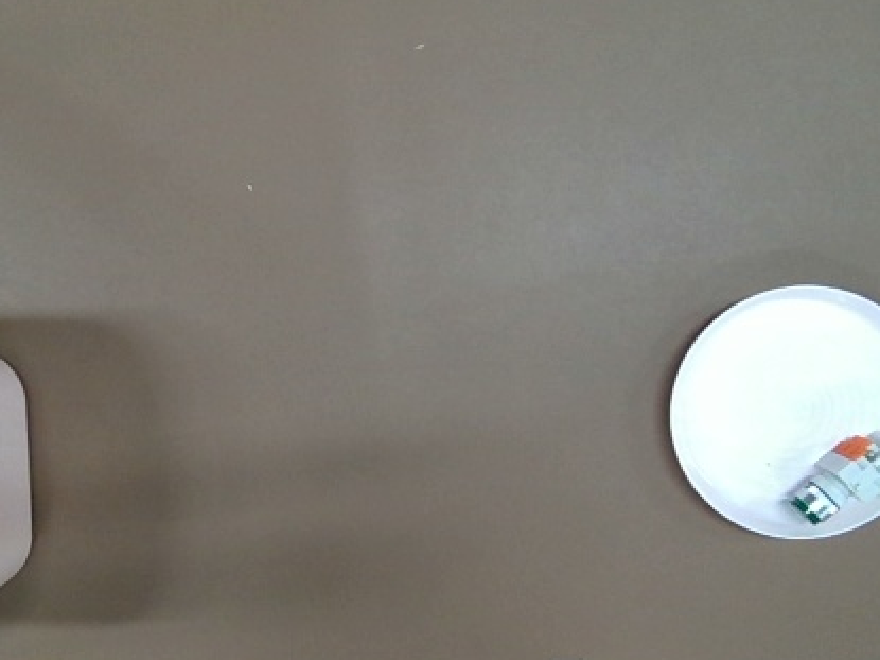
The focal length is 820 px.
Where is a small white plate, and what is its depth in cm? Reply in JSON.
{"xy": [802, 368], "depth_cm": 59.9}
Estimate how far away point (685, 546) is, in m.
0.624
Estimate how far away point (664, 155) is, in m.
0.605
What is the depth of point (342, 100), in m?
0.629
